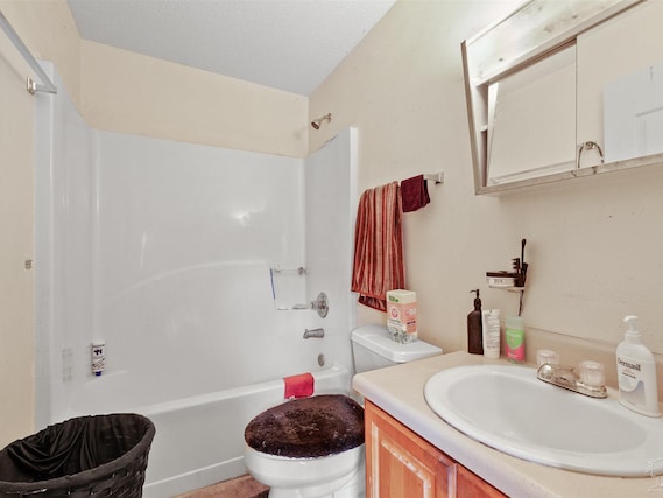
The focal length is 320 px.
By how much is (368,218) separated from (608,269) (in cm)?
100

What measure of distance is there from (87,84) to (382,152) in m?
1.81

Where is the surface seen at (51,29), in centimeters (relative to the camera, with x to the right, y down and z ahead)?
(-121, -95, 142)

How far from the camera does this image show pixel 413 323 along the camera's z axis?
4.26 ft

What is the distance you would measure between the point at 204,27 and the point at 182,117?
0.61 m

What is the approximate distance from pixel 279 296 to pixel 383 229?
3.79 ft

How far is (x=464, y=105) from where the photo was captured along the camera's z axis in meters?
1.19

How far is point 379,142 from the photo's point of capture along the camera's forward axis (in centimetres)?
167

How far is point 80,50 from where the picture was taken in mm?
1902

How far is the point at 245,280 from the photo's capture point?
2.29 meters

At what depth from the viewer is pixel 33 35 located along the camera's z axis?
1.22 meters

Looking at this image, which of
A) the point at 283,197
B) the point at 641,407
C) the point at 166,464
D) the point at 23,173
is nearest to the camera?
the point at 641,407

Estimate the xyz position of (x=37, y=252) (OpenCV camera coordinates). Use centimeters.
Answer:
(-111, 1, 123)

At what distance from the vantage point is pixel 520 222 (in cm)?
100

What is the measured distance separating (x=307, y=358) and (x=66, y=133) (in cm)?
183

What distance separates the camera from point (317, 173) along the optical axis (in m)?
2.26

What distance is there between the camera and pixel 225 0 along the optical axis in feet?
5.13

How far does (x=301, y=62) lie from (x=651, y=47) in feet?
5.91

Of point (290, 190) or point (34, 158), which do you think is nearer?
point (34, 158)

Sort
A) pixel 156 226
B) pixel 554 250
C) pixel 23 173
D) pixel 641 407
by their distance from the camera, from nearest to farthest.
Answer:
1. pixel 641 407
2. pixel 554 250
3. pixel 23 173
4. pixel 156 226

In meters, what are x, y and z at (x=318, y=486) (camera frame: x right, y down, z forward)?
(-0.04, 0.82, 1.10)

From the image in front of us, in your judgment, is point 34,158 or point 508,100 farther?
point 34,158

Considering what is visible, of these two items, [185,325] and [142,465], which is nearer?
[142,465]
